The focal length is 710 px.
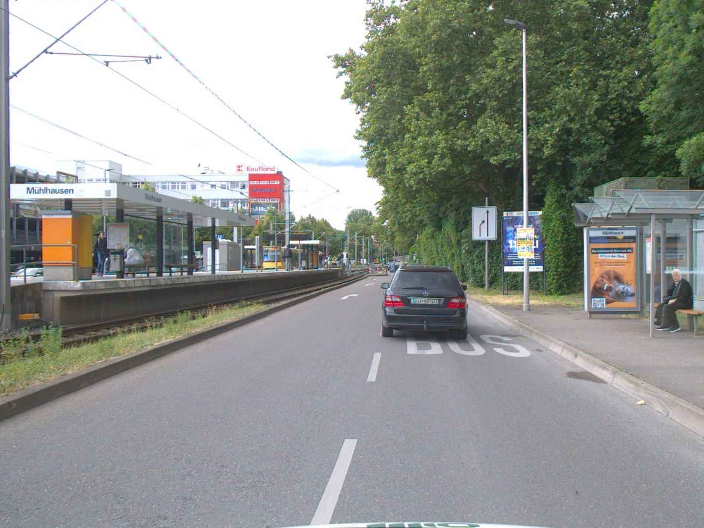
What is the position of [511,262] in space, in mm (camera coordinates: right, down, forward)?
(7405, -44, 32596)

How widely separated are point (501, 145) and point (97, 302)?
1890 centimetres

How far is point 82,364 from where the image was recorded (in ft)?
30.9

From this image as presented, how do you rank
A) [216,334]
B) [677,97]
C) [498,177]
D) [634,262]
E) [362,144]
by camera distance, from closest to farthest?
[216,334], [634,262], [677,97], [498,177], [362,144]

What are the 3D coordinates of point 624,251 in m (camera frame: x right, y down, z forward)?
(6.81, -0.29, 17.47)

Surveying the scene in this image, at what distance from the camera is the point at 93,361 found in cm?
970

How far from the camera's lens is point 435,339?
14.7 metres

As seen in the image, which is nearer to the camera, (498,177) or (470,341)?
(470,341)

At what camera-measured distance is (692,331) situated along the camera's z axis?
13722mm

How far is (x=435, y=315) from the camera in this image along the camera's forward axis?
44.5ft

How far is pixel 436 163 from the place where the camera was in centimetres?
3239

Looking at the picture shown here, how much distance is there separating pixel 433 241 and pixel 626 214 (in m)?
54.6

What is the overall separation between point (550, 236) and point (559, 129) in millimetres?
4577

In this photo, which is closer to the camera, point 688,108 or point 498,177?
point 688,108

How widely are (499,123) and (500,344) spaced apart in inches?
1011

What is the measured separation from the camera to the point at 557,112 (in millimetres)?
31543

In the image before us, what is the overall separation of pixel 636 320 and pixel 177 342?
10.7m

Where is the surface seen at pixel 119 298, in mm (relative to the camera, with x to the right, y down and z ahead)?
(-7013, 1013, 21858)

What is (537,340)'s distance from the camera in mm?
14710

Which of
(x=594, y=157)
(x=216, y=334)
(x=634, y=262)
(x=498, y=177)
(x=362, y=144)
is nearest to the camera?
(x=216, y=334)

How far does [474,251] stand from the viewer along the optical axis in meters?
39.5

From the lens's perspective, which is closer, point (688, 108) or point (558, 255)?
point (688, 108)

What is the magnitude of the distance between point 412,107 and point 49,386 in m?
29.6
